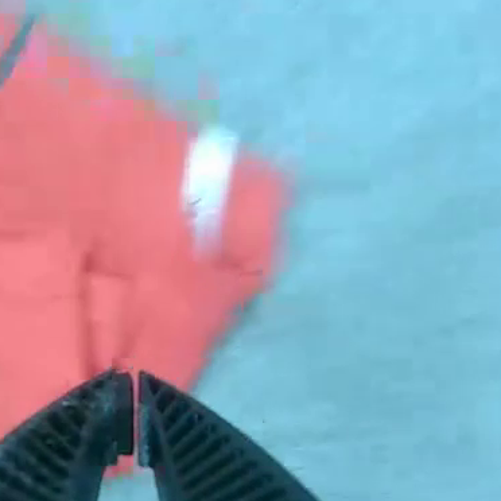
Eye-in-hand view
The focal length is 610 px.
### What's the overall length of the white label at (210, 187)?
4.2 cm.

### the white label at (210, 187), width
1.8 cm.

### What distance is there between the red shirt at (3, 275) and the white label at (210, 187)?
8.3 cm.

